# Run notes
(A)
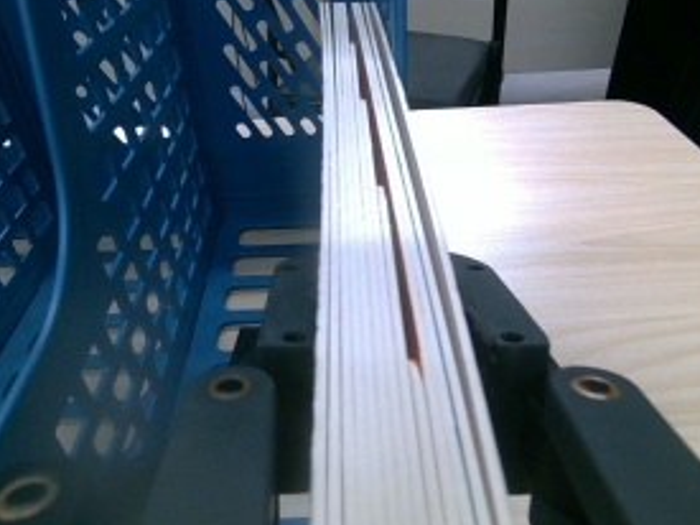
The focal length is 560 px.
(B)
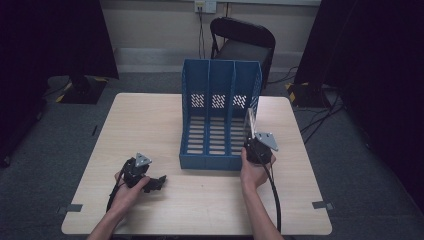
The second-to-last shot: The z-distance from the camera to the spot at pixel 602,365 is 8.8 in.
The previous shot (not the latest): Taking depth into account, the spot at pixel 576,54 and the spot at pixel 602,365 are 59.0 in apart.
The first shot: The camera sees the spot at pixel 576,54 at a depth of 59.1 in.
